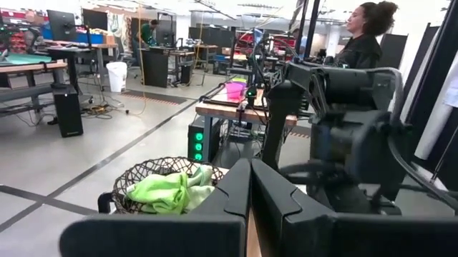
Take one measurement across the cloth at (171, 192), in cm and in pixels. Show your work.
Actual size ≈ 21.6 cm
Edge pixels: (132, 200), (212, 185)
Size in the image = √((212 − 132)² + (200 − 185)²) = 81 px
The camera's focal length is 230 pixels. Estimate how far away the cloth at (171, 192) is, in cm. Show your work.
Distance from the camera = focal length × actual size / size in the image = 230 × 21.6 / 81 = 61.3 cm
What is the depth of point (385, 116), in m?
0.242
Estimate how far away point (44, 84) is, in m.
3.219
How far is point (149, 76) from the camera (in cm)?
567.1
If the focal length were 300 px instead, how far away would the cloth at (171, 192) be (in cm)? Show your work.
Distance from the camera = focal length × actual size / size in the image = 300 × 21.6 / 81 = 80.0 cm
